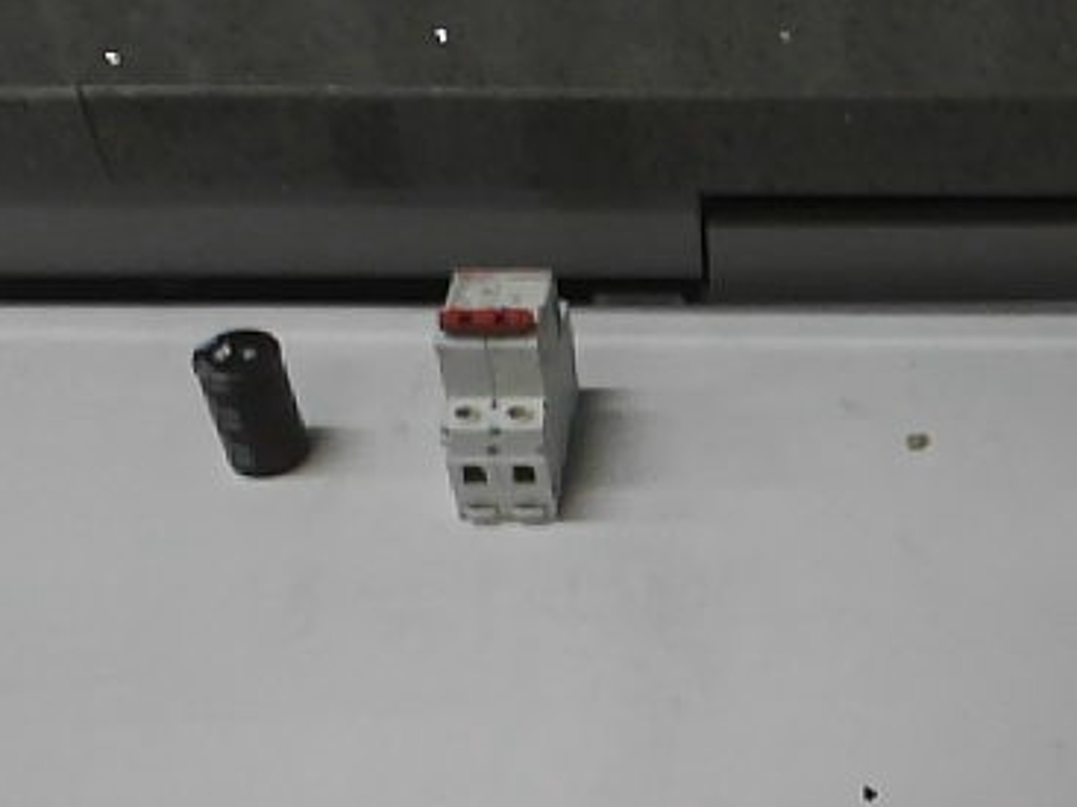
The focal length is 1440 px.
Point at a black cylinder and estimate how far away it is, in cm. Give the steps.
Location: (239, 368)
Endpoints: (228, 331), (275, 473)
Size in pixels = √((275 - 228)² + (473 - 331)²) = 150 px
Actual size ≈ 5.2 cm
Depth = focal length × actual size / size in pixels = 1440 × 5.2 / 150 = 49.9 cm
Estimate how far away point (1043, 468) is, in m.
0.525
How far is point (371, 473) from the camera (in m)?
0.533
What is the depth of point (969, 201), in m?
0.583
